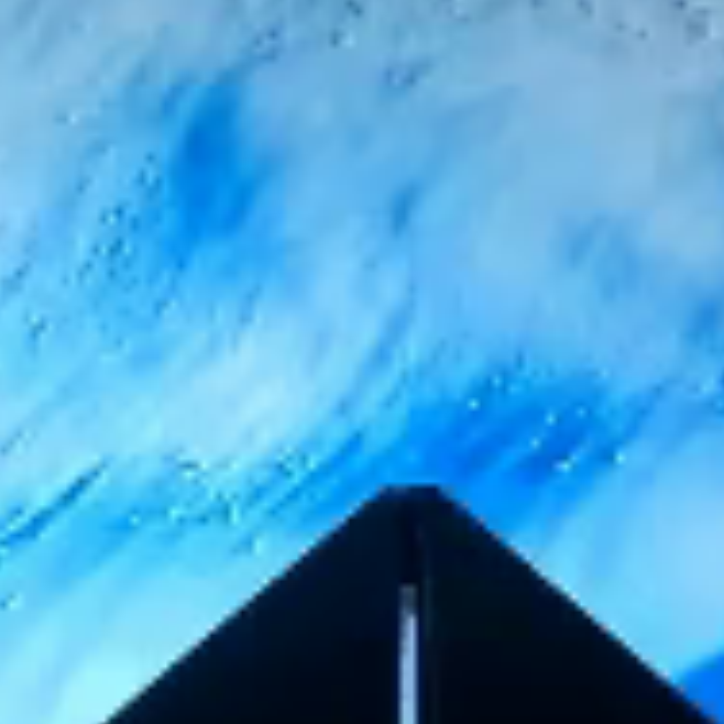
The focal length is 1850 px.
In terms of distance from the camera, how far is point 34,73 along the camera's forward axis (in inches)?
18.45

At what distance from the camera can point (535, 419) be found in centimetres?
44.0

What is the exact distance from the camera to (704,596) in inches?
16.76

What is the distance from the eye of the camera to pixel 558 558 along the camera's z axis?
425 millimetres

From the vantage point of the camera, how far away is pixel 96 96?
46.7 cm

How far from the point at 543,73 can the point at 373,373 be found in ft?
0.309

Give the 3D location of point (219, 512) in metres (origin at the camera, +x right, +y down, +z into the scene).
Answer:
(-0.033, 0.035, 0.430)

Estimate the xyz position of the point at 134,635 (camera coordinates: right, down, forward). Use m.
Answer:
(-0.051, 0.061, 0.420)

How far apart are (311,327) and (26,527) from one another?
0.269 ft

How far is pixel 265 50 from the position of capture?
473 millimetres

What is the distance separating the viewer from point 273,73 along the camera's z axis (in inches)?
18.54

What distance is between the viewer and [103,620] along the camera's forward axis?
16.59 inches

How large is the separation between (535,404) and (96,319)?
0.351 feet

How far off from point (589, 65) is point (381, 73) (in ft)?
0.177

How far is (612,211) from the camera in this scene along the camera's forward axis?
0.461m

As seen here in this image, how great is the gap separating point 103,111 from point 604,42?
0.131 m

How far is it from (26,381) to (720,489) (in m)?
0.165

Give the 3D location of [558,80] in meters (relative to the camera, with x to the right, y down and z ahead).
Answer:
(0.051, -0.072, 0.474)
